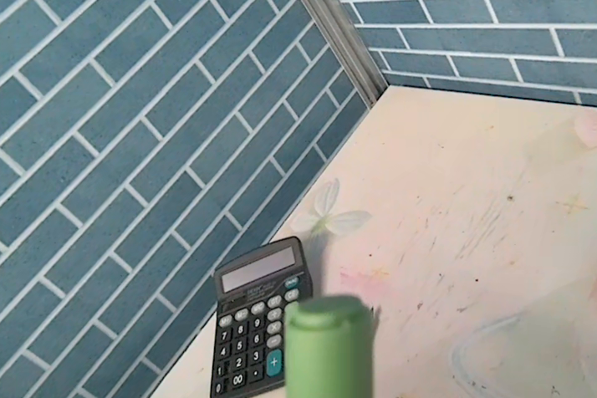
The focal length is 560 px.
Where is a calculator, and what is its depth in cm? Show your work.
Pixel: (262, 281)
Edge pixels: (260, 392), (264, 245)
Span in pixels = sqrt((264 - 260)**2 + (392 - 245)**2) = 147 px
True span ~ 14.8 cm
Distance from the camera = focal length * true span / span in pixels = 560 * 14.8 / 147 = 56.4 cm
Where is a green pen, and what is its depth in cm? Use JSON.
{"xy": [329, 323], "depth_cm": 8.0}
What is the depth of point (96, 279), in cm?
64.5
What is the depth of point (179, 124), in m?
0.68
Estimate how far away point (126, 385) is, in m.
0.68
